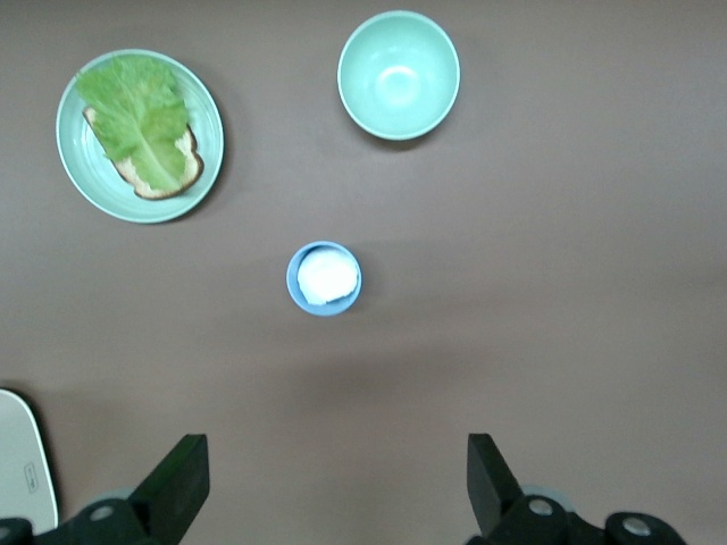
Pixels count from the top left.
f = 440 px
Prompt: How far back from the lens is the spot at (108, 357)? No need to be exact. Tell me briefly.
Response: Roughly 59 centimeters.

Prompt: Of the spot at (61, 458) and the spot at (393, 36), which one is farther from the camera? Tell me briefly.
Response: The spot at (61, 458).

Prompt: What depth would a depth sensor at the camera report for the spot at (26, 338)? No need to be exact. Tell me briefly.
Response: Approximately 58 centimeters.

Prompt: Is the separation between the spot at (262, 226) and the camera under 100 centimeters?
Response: Yes

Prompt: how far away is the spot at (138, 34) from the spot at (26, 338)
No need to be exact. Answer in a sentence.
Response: My estimate is 42 centimeters.

